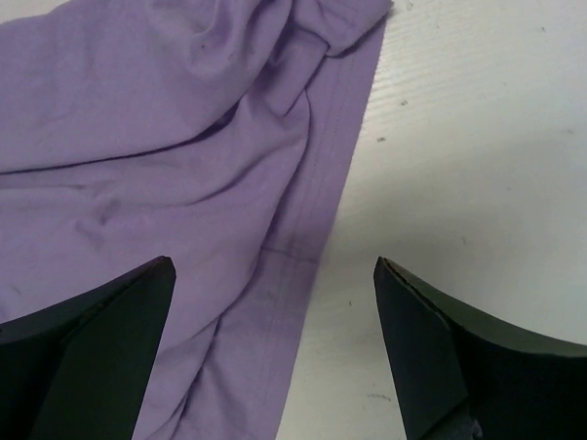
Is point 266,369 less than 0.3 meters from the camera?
Yes.

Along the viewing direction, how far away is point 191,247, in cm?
Roughly 23.9 centimeters.

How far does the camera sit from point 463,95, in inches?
Roughly 7.9 inches.

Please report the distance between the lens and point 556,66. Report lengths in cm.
Roughly 19.1 centimeters.

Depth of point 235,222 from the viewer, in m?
Roughly 0.227 meters.

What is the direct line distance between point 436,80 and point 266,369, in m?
Roughly 0.201 meters.

